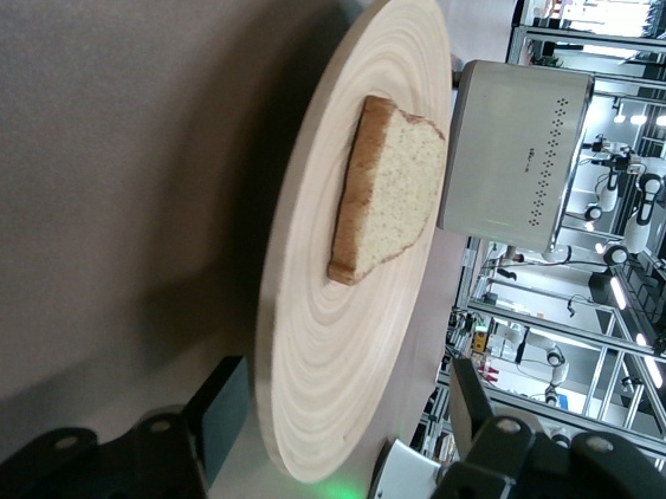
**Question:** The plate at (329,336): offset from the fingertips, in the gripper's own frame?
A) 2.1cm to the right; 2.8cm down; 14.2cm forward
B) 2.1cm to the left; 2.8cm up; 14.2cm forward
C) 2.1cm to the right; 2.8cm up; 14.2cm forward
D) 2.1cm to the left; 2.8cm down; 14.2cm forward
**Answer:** D)

